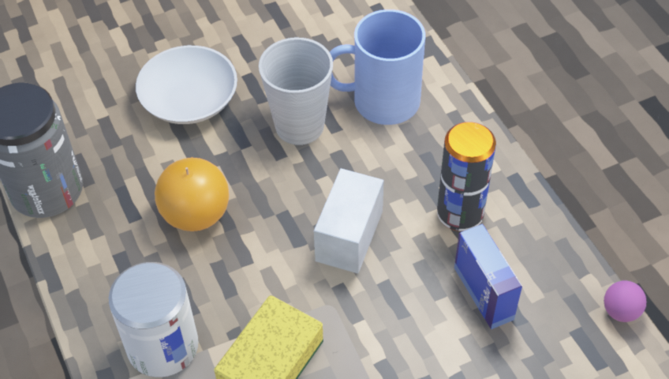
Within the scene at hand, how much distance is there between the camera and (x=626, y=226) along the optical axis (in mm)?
2307

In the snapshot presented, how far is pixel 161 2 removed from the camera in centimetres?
142.2

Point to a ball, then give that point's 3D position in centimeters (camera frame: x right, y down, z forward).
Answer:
(625, 301), at (29.7, 11.4, 110.2)

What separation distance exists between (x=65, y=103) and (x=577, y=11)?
168.9 cm

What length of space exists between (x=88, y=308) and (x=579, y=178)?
1.478 meters

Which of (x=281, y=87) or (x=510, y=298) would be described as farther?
(x=281, y=87)

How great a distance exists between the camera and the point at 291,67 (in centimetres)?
126.0

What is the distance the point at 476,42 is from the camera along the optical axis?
8.631 feet

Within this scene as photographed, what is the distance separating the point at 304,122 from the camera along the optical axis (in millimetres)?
1238

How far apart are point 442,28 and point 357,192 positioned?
1.572m

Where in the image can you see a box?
(487,276)

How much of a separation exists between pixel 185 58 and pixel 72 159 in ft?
0.721

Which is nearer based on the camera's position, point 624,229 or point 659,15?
point 624,229

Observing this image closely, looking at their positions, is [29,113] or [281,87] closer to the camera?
[29,113]

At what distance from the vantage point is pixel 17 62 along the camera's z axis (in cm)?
136.2

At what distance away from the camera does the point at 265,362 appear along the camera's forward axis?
3.499ft

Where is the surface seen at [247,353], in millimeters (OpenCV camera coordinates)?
(-87, 163, 1073)

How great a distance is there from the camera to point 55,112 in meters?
1.140

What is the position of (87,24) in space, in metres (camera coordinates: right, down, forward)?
(-0.321, -0.214, 1.401)
